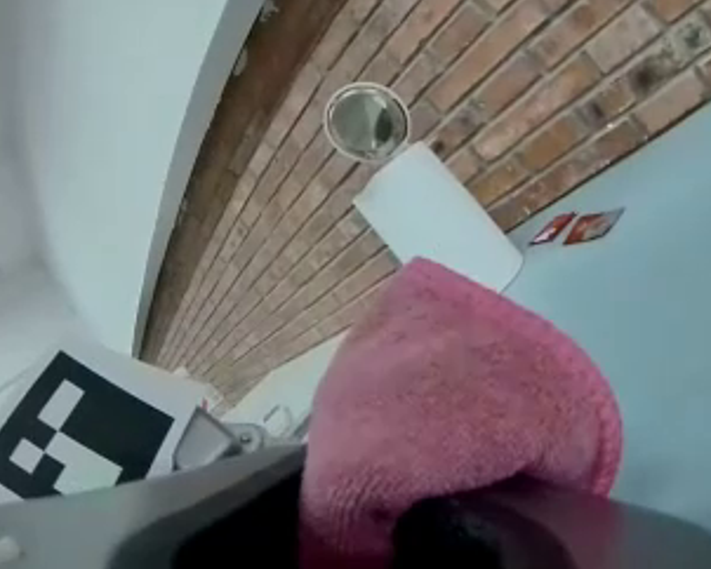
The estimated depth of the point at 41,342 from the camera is 288 cm.
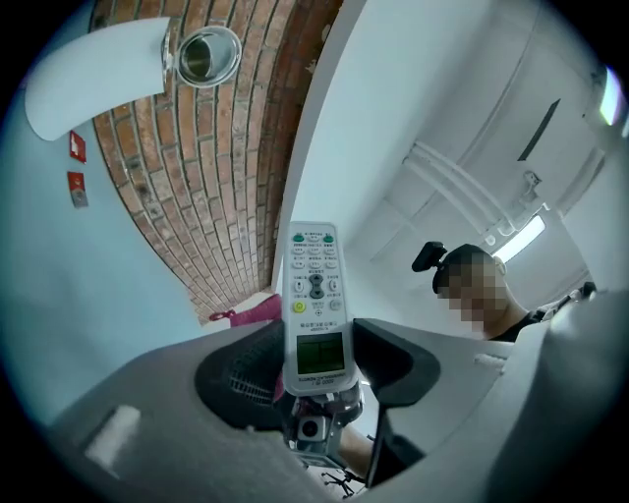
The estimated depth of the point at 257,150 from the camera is 50 cm.
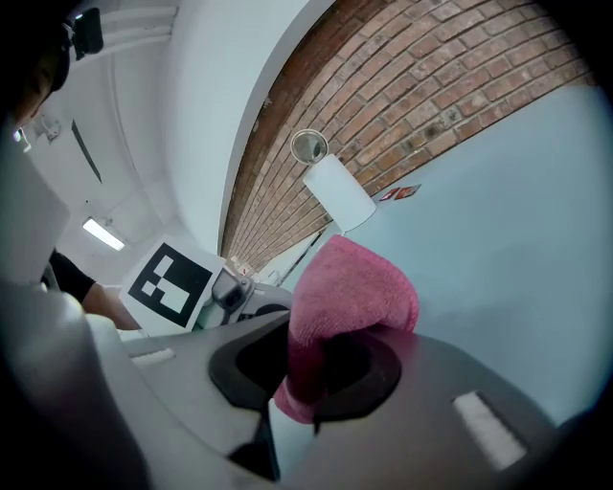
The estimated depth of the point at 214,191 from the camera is 105 cm.
